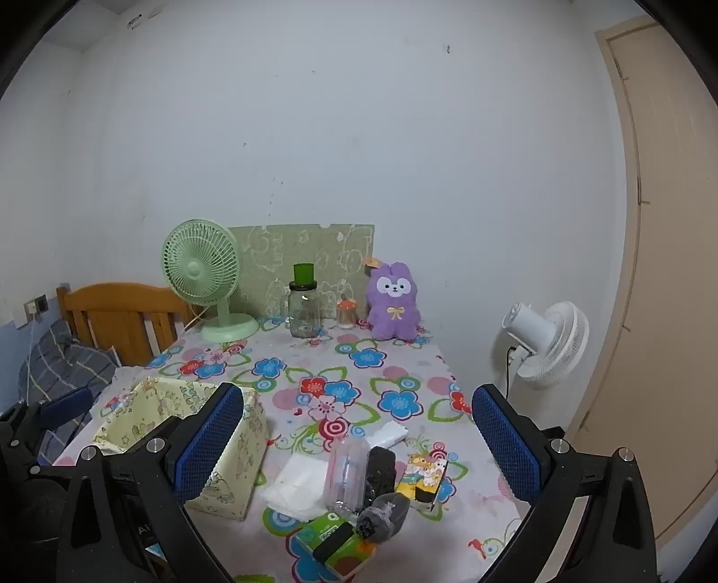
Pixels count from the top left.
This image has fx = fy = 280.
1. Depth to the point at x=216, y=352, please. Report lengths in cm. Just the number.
62.1
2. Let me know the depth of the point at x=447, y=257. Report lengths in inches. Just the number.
31.3
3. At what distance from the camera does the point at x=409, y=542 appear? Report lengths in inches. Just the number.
8.6
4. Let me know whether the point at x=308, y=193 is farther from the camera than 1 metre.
No.
